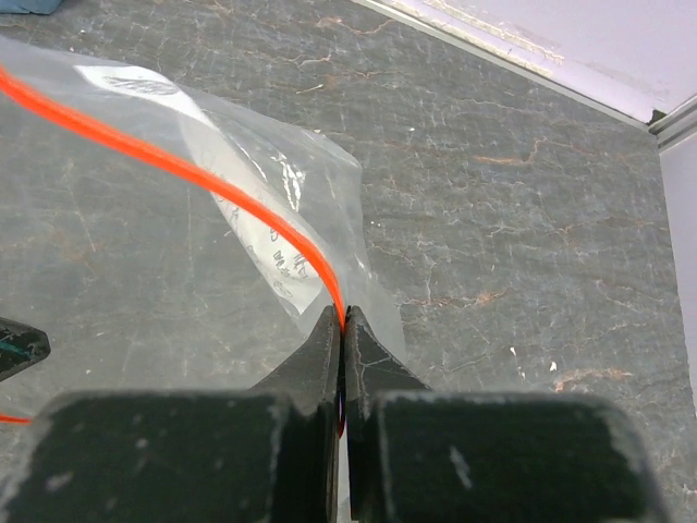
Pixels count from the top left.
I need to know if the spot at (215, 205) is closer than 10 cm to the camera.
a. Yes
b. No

b

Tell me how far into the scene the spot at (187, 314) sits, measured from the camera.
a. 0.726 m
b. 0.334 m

b

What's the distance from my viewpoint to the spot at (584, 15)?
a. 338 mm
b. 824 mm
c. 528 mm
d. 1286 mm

c

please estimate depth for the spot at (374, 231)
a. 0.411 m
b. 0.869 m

a

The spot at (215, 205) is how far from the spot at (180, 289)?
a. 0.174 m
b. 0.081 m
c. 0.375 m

b

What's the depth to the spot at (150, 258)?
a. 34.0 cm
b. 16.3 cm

a

